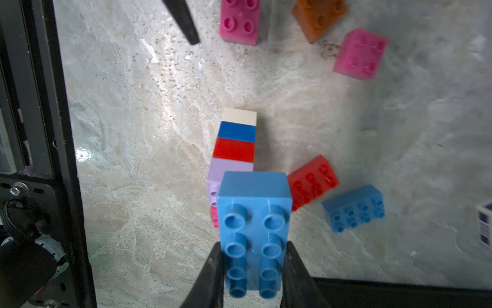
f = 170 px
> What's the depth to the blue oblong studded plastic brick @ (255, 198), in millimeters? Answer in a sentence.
The z-distance from the camera to the blue oblong studded plastic brick @ (255, 198) is 75 millimeters.
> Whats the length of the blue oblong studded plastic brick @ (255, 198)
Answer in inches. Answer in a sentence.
In the real world, the longest dimension of the blue oblong studded plastic brick @ (255, 198) is about 2.3 inches.
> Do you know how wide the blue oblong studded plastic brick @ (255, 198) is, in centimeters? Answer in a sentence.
Side to side, the width of the blue oblong studded plastic brick @ (255, 198) is about 3.1 centimeters.
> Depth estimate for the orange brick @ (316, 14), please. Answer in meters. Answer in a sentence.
From where the picture was taken, the orange brick @ (316, 14) is about 0.137 meters away.
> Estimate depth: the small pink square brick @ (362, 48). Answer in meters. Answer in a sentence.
In this image, the depth of the small pink square brick @ (362, 48) is roughly 0.144 meters.
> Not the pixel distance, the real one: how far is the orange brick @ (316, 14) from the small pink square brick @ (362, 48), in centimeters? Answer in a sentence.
A straight line from the orange brick @ (316, 14) to the small pink square brick @ (362, 48) would be 4.7 centimeters long.
